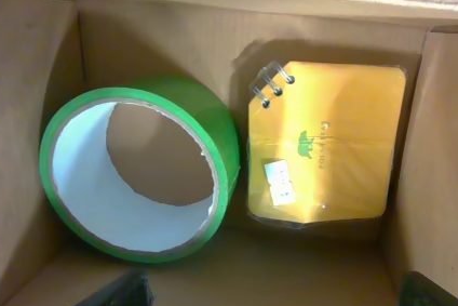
Q: Suppose a bug flipped the camera feed horizontally. Would the green tape roll then show up to the left or right of the yellow notepad? Format: JSON
A: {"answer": "right"}
Q: To close the gap between the yellow notepad and the green tape roll by moving only the yellow notepad, which way should the arm slide it in the image, right or left? Format: JSON
A: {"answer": "left"}
Q: If the items were listed from top to bottom as they appear in the image, would the green tape roll come before the yellow notepad? Format: JSON
A: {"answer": "no"}
Q: If a printer prints this photo starting from its top edge, which of the green tape roll or the yellow notepad gets printed first? Format: JSON
A: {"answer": "the yellow notepad"}
